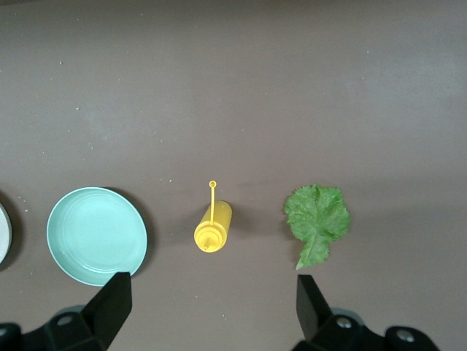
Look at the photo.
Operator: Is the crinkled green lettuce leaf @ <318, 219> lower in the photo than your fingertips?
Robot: no
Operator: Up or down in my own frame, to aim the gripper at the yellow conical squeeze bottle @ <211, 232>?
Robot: down
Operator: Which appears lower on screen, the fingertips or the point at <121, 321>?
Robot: the point at <121, 321>
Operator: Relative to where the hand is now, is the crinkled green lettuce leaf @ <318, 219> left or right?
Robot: right
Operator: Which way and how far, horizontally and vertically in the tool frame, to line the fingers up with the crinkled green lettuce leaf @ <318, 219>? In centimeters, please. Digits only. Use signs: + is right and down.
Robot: (17.1, 6.2)
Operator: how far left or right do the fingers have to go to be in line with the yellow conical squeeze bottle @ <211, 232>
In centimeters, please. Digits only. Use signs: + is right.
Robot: -2.0
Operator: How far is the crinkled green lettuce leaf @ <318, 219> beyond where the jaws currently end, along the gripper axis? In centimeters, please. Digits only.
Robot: 36.2
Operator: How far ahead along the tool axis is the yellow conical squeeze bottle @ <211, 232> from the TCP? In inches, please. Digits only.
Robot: 9.1
